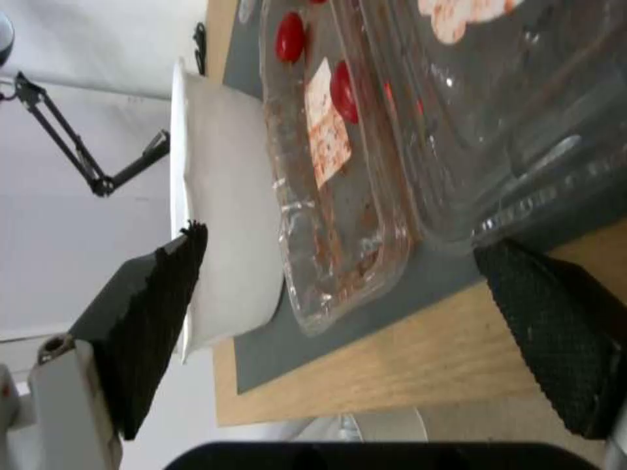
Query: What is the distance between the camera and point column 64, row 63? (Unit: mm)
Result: ~797 millimeters.
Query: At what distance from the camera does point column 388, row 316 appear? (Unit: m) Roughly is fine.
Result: ~0.18 meters.
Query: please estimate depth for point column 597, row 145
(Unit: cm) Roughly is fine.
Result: ~9 centimeters.
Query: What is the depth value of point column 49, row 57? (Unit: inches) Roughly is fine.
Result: ~31 inches.
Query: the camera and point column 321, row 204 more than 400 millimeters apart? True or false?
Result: False.
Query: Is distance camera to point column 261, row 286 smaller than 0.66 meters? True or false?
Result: True.
